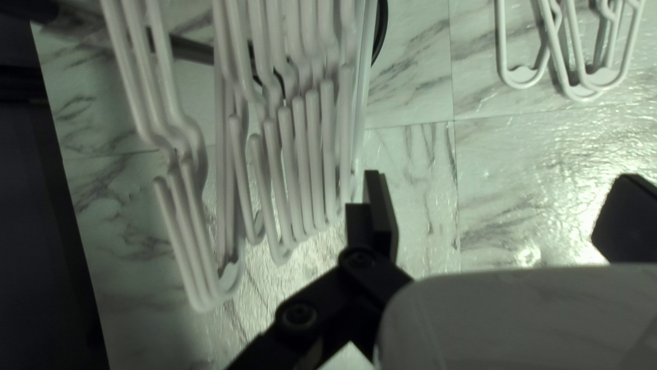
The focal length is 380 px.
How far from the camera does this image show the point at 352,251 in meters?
0.111

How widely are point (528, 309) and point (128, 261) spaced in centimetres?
50.8

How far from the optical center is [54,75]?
1.509 ft

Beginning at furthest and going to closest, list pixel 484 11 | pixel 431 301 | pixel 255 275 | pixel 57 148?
pixel 57 148
pixel 255 275
pixel 484 11
pixel 431 301

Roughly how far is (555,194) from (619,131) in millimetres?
76

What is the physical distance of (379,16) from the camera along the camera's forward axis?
1.223ft

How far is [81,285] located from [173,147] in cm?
57.1

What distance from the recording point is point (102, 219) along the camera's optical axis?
481mm

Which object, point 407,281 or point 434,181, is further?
point 434,181

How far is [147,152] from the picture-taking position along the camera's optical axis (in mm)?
452

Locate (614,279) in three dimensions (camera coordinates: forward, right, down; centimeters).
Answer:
(8.0, 6.0, 2.0)

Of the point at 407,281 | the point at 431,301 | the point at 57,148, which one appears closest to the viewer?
the point at 431,301

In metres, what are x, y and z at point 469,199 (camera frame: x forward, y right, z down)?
(0.388, 0.143, 0.014)

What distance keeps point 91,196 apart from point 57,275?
7.34 inches

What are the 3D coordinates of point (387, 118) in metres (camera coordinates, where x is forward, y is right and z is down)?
(0.390, 0.059, -0.067)

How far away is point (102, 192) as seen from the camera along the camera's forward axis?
18.68 inches

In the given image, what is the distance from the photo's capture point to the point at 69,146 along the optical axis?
0.472 m

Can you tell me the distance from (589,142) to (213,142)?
379 mm

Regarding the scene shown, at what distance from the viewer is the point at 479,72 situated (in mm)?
365

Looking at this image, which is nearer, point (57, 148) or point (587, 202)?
point (587, 202)

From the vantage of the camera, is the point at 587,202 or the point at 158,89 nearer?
the point at 158,89

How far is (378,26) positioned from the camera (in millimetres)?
375

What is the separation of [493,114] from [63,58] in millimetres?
479
